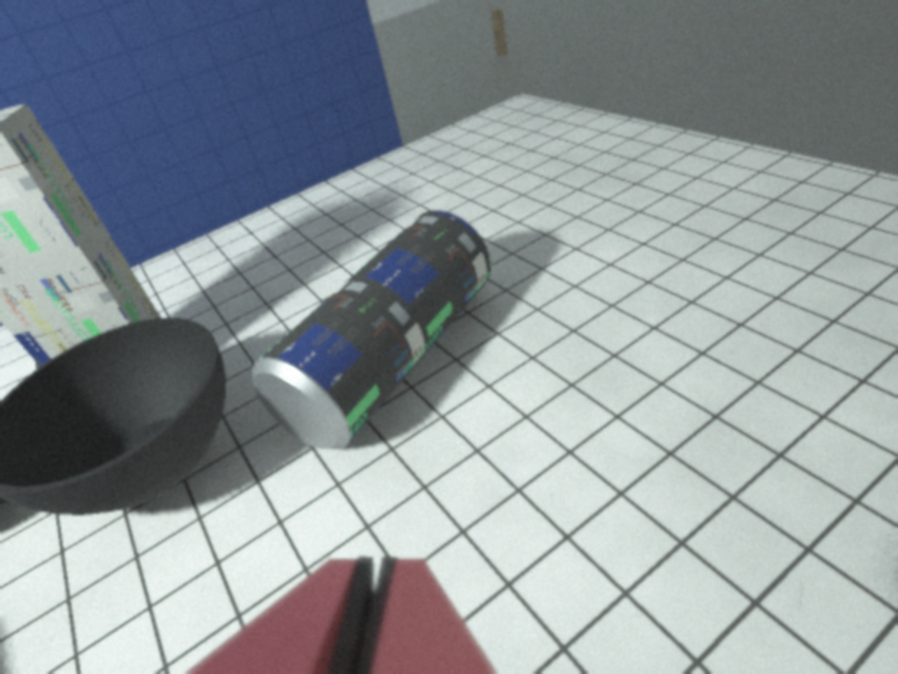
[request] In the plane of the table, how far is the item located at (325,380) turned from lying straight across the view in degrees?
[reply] 58
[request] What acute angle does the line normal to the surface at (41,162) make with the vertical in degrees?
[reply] 90
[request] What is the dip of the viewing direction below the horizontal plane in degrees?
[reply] 38
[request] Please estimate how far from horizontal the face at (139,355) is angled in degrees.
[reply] 70
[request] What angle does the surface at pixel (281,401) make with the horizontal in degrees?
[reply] 90
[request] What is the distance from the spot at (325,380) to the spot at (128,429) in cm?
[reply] 12.9
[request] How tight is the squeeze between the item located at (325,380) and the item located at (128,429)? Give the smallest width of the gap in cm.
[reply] 1.3
